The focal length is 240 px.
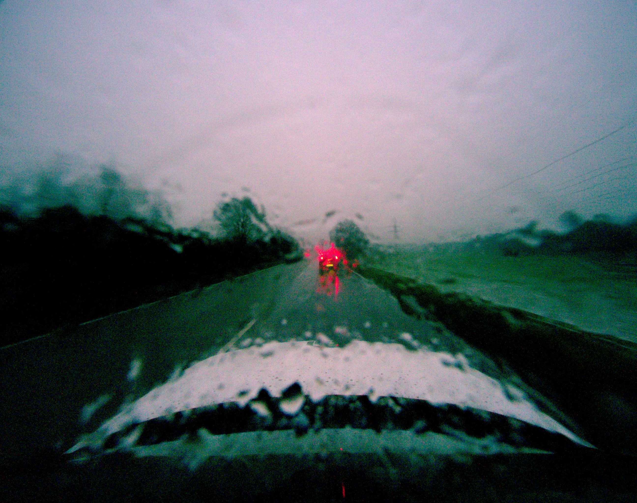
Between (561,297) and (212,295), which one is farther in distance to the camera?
(561,297)

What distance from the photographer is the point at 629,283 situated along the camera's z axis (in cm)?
2683

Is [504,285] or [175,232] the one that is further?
[504,285]

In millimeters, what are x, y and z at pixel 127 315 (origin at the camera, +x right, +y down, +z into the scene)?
(-4932, 1631, 6030)

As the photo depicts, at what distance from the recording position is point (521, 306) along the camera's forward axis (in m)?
17.7

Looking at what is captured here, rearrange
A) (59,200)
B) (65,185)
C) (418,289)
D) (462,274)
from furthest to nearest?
(462,274), (65,185), (59,200), (418,289)

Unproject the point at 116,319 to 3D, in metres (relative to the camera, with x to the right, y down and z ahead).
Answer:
(-4.94, 1.65, 5.71)

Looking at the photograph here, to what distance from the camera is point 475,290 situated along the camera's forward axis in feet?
80.9

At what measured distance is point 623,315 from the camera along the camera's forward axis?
49.3 ft

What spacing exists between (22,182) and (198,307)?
1158 cm

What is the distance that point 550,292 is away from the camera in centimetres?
2276

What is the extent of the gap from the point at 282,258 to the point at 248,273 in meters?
22.5

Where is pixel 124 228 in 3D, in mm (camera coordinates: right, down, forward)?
(-11922, -1262, 14289)

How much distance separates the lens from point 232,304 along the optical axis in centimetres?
704

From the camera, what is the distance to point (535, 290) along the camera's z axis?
944 inches

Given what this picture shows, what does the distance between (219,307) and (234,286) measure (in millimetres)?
4478

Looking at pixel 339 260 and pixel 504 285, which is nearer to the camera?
pixel 339 260

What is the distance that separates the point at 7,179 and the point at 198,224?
2022 cm

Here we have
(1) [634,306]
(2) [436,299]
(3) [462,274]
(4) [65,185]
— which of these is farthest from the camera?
(3) [462,274]

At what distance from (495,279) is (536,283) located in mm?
5415

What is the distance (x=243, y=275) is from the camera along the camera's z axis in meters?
16.2

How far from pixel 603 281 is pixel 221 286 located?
4286 centimetres

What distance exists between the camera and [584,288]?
79.5ft
